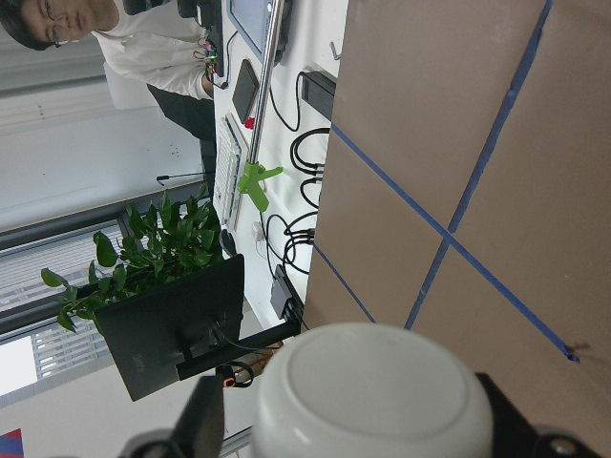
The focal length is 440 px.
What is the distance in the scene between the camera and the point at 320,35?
70.2 centimetres

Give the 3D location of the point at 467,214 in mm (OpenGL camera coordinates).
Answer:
(160, 15, -444)

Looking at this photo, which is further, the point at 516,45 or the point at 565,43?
the point at 516,45

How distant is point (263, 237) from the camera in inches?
48.38

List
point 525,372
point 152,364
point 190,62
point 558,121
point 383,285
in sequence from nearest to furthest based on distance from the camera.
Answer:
point 558,121 < point 525,372 < point 383,285 < point 152,364 < point 190,62

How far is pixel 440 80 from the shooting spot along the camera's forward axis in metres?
0.422

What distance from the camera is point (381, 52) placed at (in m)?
0.481

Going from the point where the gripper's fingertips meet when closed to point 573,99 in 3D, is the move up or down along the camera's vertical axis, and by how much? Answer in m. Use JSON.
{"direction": "up", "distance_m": 0.151}

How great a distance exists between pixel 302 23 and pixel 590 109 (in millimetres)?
538

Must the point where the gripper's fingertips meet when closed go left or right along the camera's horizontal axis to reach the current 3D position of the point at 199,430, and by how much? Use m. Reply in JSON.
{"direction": "left", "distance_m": 0.040}

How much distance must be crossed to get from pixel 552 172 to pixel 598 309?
115mm

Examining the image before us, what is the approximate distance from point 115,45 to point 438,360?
150.9cm

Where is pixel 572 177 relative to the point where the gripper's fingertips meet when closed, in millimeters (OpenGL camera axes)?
(190, 97, -178)

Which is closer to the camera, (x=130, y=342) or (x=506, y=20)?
(x=506, y=20)

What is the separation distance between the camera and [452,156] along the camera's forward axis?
1.437 feet

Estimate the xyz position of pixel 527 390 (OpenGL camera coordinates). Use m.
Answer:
(0.220, -0.162, -0.443)

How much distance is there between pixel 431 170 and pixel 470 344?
20.1cm

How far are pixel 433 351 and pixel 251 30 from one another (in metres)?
0.845

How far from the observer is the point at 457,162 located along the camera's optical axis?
43.4cm

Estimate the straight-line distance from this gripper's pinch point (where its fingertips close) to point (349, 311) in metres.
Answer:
0.587

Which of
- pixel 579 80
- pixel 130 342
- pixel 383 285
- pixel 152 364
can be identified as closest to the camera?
pixel 579 80

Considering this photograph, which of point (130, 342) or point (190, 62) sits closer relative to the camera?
point (130, 342)

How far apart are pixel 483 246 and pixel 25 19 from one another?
4.076 feet

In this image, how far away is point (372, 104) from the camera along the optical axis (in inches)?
20.51

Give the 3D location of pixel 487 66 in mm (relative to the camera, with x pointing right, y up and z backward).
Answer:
(151, 137, -373)

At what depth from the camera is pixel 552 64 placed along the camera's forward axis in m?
0.324

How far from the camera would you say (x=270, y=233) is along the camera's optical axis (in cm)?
116.8
